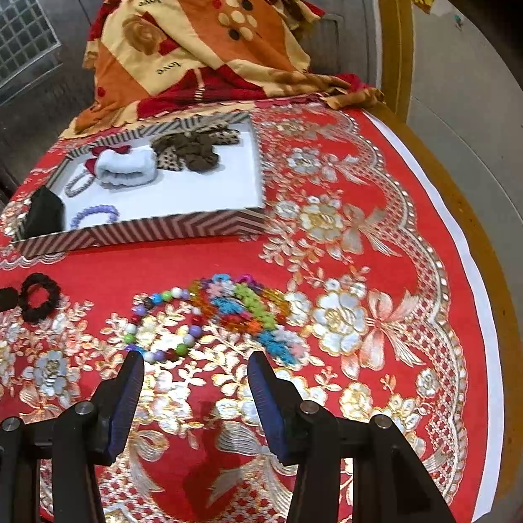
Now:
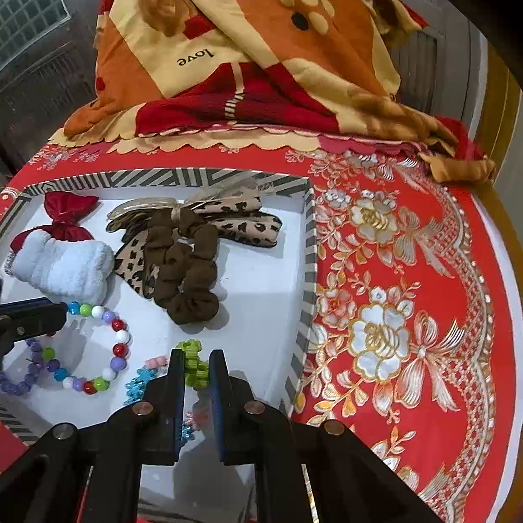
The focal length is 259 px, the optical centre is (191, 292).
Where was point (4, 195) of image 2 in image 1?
[34, 173]
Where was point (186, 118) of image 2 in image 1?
[170, 105]
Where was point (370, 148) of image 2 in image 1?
[287, 102]
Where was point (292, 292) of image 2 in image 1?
[252, 153]
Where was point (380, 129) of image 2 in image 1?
[292, 90]
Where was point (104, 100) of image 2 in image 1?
[104, 103]
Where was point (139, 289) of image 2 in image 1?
[175, 168]
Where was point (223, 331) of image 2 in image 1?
[224, 170]
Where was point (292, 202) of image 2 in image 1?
[243, 125]
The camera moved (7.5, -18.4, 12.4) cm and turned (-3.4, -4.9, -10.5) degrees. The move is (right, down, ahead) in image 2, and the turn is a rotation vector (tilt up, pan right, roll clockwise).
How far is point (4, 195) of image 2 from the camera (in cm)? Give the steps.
Match in image 1: (34, 173)
Lens distortion: too large to triangulate
Estimated depth ~ 35.0 cm
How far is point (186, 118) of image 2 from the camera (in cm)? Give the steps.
Match in image 1: (170, 105)
Lens distortion: too large to triangulate
Estimated depth ~ 29.1 cm
